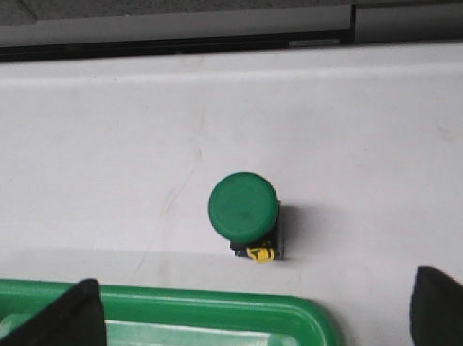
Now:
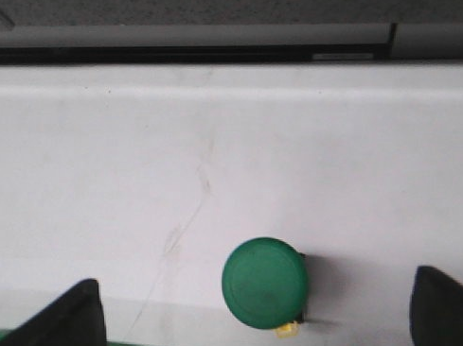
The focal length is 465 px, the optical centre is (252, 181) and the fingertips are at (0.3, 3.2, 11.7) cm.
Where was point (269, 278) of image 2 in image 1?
[245, 201]
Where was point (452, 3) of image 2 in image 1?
out of view
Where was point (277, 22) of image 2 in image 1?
[254, 7]
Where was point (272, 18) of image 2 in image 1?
[250, 4]
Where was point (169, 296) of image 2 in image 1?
[167, 246]
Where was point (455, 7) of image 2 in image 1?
out of view
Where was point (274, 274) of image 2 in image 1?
[249, 198]
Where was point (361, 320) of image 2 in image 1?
[329, 255]
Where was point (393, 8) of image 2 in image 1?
out of view
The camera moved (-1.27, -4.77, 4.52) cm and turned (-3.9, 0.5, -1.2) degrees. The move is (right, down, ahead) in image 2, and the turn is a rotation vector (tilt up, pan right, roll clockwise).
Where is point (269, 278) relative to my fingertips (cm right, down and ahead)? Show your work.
In image 1: (245, 201)
Lens distortion: small
With the camera's turn undone = (245, 201) rotated by (3.9, -0.5, 1.2) degrees = (241, 169)
Shift in y = 169 - 278 = -109 px
Pixels from centre = 169 - 181 = -12 px
Depth = (focal length * move down - pixels from centre * move ahead) / shift = (465 * (-4.77) - (-12) * 4.52) / (-109) = (-2218.05 - (-54.24)) / (-109) = -2163.81 / (-109) = 19.9 cm
Right of the camera = (x - centre x) * depth / focal length = (269 - 252) * 19.9 / 465 = 0.7 cm
Down from the camera = (y - centre y) * depth / focal length = (278 - 181) * 19.9 / 465 = 4.2 cm
Offset = (right, down, depth) - fingertips = (0.7, 4.2, 19.9) - (0.3, 3.2, 11.7) = (0.4, 1.0, 8.2) cm
Would the fingertips close on that exact spot? no
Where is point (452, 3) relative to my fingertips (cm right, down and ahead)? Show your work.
In image 1: out of view, so can't triangulate
Depth: about 22.6 cm
Right of the camera: about 9.6 cm
Down from the camera: about -8.5 cm
Offset = (right, down, depth) - fingertips = (9.6, -8.5, 22.6) - (0.3, 3.2, 11.7) = (9.3, -11.7, 10.9) cm
Would the fingertips close on that exact spot? no
